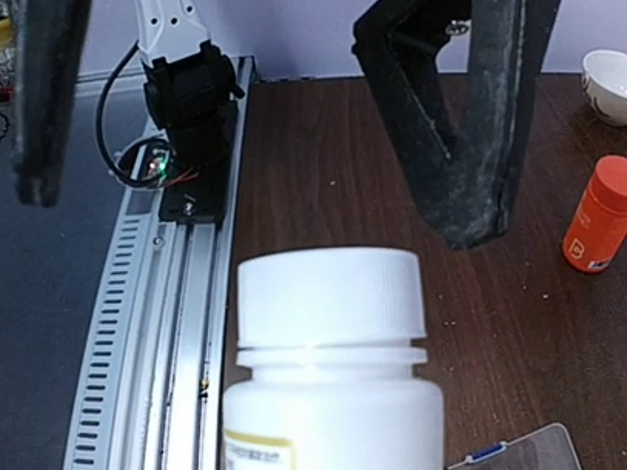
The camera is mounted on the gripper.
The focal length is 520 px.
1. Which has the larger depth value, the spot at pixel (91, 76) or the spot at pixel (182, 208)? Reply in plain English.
Between the spot at pixel (91, 76) and the spot at pixel (182, 208), the one lying at greater depth is the spot at pixel (91, 76).
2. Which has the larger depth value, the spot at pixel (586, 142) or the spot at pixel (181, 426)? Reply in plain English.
Between the spot at pixel (586, 142) and the spot at pixel (181, 426), the one lying at greater depth is the spot at pixel (586, 142).
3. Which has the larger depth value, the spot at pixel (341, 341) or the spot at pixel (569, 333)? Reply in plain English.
Between the spot at pixel (341, 341) and the spot at pixel (569, 333), the one lying at greater depth is the spot at pixel (569, 333).
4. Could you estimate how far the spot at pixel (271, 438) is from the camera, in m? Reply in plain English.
From where the picture was taken, the spot at pixel (271, 438) is about 0.063 m away.
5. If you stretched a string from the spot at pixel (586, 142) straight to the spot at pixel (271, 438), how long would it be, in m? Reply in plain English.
Going straight from the spot at pixel (586, 142) to the spot at pixel (271, 438) covers 0.631 m.
